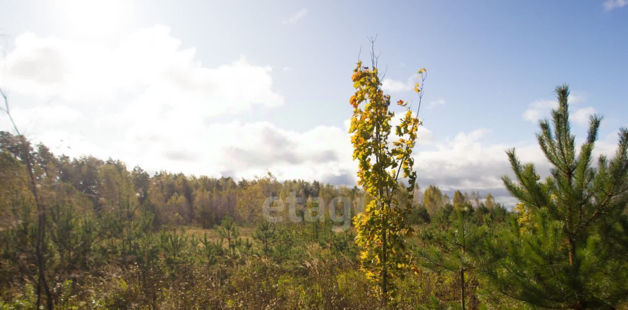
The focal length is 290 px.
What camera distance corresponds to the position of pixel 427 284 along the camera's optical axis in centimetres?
637

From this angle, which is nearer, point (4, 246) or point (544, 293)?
point (544, 293)

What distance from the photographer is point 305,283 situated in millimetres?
7531

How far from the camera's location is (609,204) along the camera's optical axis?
2.49 m

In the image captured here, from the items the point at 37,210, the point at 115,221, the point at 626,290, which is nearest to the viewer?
the point at 626,290

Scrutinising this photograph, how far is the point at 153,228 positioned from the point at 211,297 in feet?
52.5

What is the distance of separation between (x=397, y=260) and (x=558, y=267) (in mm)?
1899

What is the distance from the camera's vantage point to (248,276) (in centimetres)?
800

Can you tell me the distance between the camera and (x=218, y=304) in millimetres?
5434

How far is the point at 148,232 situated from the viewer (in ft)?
39.2

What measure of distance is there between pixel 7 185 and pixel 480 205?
23347 mm

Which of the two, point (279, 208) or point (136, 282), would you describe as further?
point (279, 208)

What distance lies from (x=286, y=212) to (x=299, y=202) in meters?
6.51

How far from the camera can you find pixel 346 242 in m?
11.6

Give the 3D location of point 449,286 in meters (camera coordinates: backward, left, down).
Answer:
(-6.69, -3.09, 2.99)

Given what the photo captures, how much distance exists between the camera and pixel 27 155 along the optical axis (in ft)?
13.3

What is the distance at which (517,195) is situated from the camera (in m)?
2.80

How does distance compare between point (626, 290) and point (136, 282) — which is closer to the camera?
point (626, 290)

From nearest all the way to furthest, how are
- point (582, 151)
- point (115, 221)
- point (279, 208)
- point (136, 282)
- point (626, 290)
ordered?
point (626, 290) → point (582, 151) → point (136, 282) → point (115, 221) → point (279, 208)

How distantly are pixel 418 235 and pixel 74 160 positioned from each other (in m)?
20.7

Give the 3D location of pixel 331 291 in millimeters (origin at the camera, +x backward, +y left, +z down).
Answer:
(-5801, -354, 2698)

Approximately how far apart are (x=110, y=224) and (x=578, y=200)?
37.3 feet

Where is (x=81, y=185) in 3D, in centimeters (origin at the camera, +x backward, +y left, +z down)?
(-1285, 1018, 133)
